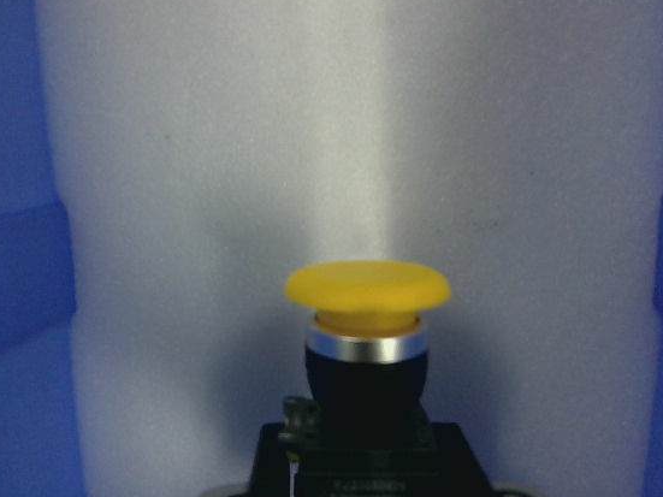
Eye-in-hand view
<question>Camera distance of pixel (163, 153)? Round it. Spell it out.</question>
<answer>seventeen centimetres</answer>
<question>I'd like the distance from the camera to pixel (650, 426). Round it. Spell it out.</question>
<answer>seventeen centimetres</answer>
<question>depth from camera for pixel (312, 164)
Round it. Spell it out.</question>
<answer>sixteen centimetres</answer>
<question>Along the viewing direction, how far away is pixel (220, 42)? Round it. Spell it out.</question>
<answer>sixteen centimetres</answer>
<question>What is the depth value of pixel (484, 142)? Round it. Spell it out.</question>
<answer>sixteen centimetres</answer>
